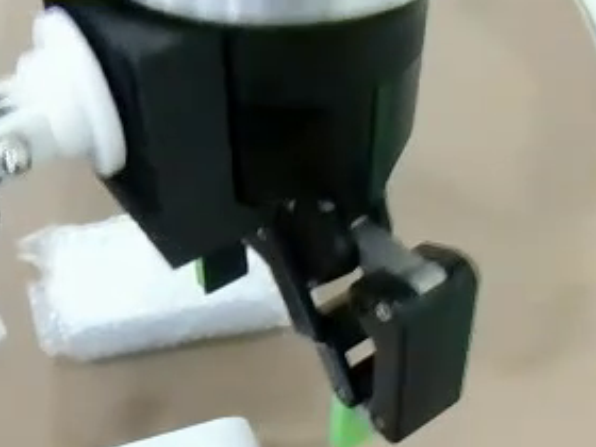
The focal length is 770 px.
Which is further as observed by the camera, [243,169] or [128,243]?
[128,243]

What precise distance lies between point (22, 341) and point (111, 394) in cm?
8.0

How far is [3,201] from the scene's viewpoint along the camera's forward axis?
572 mm

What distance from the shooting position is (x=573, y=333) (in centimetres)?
48.1

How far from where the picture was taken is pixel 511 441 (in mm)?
448

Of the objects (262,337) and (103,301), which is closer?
(103,301)

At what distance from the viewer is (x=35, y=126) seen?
0.160 meters

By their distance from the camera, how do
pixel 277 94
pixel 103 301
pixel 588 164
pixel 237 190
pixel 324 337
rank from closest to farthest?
pixel 277 94 → pixel 237 190 → pixel 324 337 → pixel 103 301 → pixel 588 164

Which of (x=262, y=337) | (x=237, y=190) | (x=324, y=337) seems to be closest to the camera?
(x=237, y=190)

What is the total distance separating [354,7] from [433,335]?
0.092m

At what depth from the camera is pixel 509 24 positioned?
24.49 inches

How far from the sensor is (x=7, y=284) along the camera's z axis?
53.3cm

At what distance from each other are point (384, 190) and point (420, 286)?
1.23 inches

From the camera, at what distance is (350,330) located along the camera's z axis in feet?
0.747

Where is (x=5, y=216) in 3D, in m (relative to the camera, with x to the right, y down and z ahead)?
(-0.223, -0.009, 0.564)

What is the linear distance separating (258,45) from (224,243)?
2.24 inches

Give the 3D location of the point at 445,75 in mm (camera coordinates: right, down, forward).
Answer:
(117, -118, 598)

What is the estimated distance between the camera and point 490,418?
0.456 metres

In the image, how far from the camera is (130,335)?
0.466 metres

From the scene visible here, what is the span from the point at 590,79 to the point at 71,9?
0.516 m

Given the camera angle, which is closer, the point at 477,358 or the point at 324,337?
the point at 324,337

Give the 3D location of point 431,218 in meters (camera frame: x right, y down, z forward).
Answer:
(0.092, -0.005, 0.532)

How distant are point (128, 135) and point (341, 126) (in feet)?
0.165
